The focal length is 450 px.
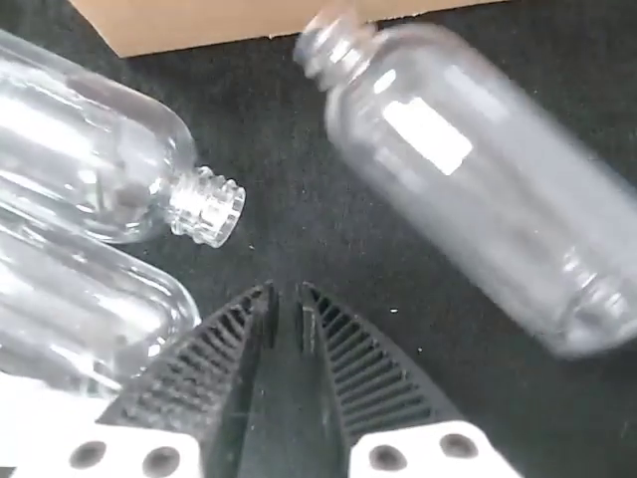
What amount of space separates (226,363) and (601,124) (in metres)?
0.13

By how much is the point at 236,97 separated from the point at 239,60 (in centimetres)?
1.2

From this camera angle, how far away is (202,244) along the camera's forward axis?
13.8 centimetres

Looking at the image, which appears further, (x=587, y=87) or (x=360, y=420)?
(x=587, y=87)

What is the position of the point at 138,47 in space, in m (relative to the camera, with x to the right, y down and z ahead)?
(-0.053, -0.056, 0.138)

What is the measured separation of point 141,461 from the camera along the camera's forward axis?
2.78 inches

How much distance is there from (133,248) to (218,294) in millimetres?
30

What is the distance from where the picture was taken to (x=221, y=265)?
0.14m

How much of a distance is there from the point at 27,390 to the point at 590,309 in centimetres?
16.0

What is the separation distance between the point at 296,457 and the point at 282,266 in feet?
0.18

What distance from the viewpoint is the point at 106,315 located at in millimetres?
132

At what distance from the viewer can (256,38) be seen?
0.14 metres

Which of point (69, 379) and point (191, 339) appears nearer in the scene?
point (191, 339)

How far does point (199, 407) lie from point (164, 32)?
105 mm

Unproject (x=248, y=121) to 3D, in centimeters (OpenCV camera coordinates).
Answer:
(-2.0, -3.4, 14.1)

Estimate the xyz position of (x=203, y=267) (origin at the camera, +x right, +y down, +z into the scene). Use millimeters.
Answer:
(-33, 11, 138)

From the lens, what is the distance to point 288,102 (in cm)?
14.0

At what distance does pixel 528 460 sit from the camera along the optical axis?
0.13 metres

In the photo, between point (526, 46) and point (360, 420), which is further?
point (526, 46)

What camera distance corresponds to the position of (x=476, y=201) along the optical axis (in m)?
0.13

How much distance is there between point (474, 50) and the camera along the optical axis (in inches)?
5.53
